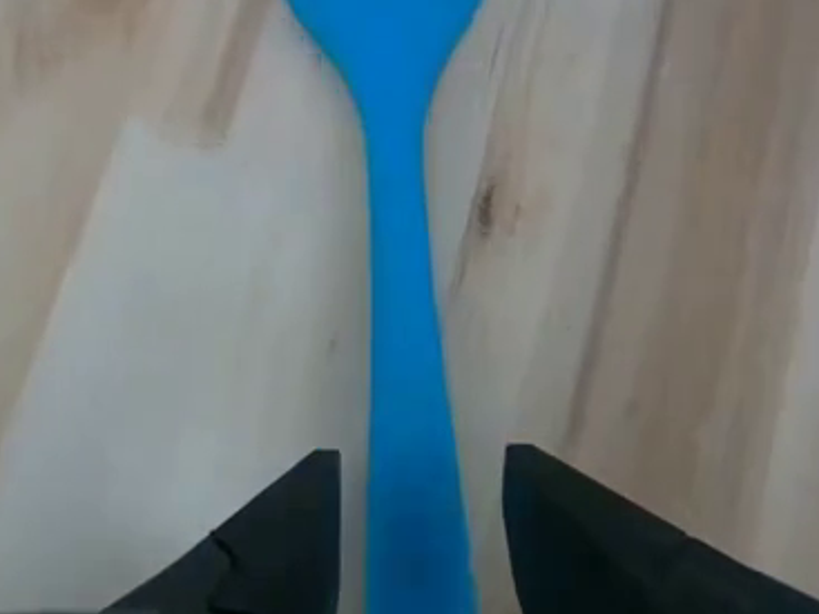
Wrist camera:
Is the blue silicone spoon at [384, 1] beyond where the jaws end up after a 3 centimeters advance along their pointing direction?
[1] Yes
[2] No
-> [1]
by how far is the blue silicone spoon at [384, 1] above or below the gripper axis in the wrist cam image
[1] 7 centimeters down
[2] 7 centimeters up
-> [2]
